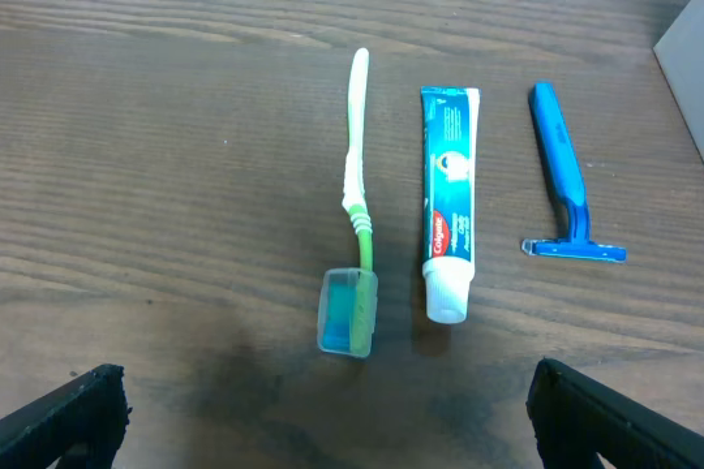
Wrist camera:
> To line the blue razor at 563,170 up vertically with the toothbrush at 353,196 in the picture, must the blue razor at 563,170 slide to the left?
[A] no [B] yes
B
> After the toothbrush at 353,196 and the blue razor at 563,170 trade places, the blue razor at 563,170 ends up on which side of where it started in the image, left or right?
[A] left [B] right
A
